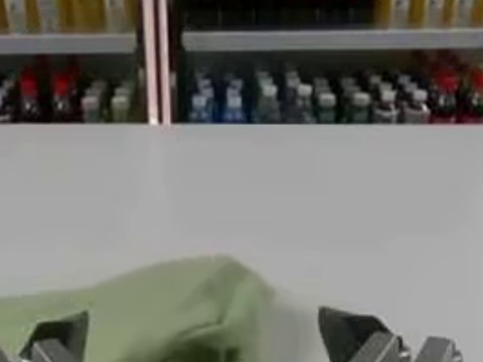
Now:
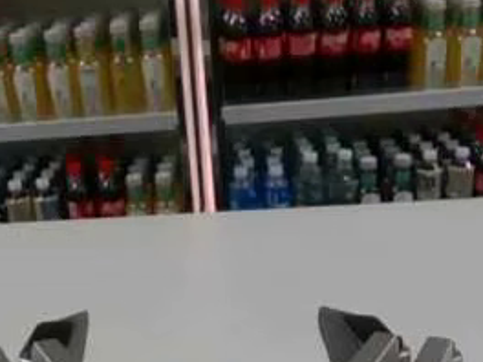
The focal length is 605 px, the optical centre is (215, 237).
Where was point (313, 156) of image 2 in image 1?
[273, 90]
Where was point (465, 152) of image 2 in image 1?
[422, 96]
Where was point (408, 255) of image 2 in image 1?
[349, 175]
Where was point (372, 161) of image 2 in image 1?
[331, 99]
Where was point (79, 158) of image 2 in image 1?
[34, 78]
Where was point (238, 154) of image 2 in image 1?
[198, 83]
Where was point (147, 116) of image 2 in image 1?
[105, 36]
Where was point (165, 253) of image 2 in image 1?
[110, 162]
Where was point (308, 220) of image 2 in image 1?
[255, 138]
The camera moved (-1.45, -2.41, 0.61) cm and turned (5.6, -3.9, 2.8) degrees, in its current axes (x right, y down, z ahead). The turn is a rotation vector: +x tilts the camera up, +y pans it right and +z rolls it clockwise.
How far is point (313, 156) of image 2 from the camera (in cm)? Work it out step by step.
Match in image 1: (273, 90)
Lens distortion: small
Corrected for the turn = (273, 90) rotated by (-5.6, 3.9, -2.8) degrees = (308, 147)
Disparity in y = 147 - 156 = -9 px, too small to triangulate
Estimated depth ≈ 143.5 cm
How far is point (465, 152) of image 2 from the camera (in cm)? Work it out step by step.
Match in image 1: (422, 96)
Lens distortion: small
Corrected for the turn = (422, 96) rotated by (-5.6, 3.9, -2.8) degrees = (459, 143)
Disparity in y = 143 - 152 = -9 px, too small to triangulate
Estimated depth ≈ 143.4 cm
